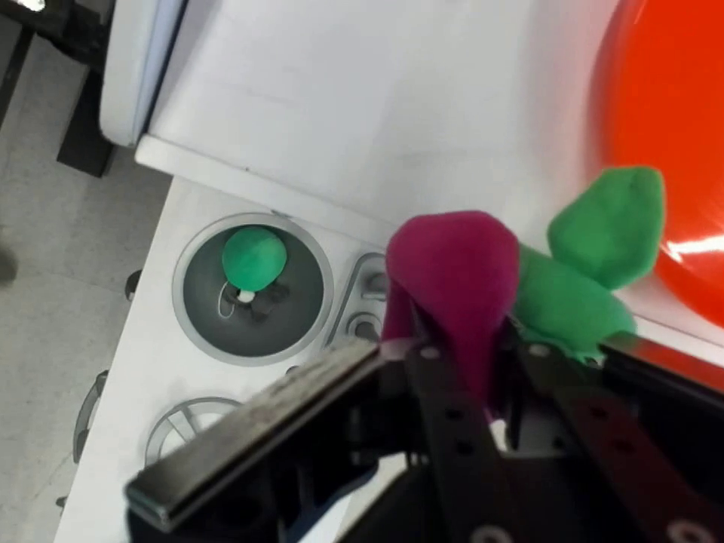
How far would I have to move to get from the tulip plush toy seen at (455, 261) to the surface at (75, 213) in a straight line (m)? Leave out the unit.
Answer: 0.945
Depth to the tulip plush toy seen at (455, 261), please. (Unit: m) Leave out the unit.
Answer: 0.142
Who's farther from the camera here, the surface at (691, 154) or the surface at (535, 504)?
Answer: surface at (691, 154)
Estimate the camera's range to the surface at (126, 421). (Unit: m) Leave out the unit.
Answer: 0.577
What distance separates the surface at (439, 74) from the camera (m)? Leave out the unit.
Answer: 0.185
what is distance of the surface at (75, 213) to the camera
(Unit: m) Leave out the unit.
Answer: 0.932
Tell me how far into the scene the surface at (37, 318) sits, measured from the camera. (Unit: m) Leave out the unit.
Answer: 0.962
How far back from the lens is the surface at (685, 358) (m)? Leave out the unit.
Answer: 0.128
